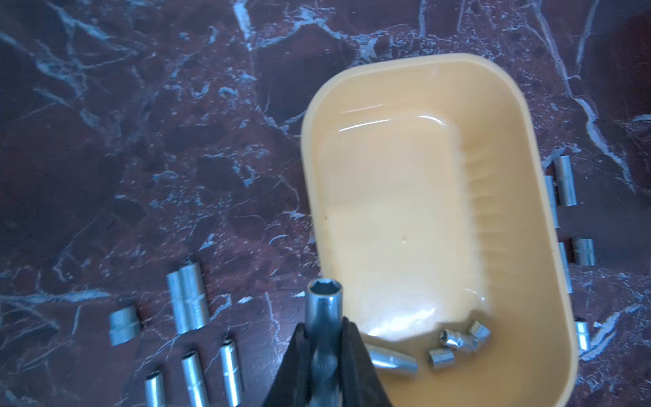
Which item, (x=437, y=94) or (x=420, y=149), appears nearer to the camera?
(x=437, y=94)

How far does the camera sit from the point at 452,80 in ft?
0.58

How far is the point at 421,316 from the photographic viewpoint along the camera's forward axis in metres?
0.21

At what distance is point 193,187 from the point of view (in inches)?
7.92

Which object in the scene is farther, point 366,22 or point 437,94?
point 366,22

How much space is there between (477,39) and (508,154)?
138mm

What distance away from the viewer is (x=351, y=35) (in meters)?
0.22

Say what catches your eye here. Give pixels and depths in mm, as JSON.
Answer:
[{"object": "long socket", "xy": [323, 307], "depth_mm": 80}]

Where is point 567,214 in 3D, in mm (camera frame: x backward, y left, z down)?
(-237, -254, 12)

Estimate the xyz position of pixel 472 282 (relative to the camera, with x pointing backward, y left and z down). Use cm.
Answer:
(-21.8, -14.1, 7.1)

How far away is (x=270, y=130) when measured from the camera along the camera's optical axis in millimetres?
211

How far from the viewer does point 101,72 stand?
199 millimetres

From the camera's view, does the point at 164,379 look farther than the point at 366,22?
No

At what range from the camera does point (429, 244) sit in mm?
215

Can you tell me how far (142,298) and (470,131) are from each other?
31.7 cm

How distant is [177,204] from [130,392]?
0.491ft

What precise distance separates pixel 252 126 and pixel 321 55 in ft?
0.30

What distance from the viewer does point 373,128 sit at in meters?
0.22
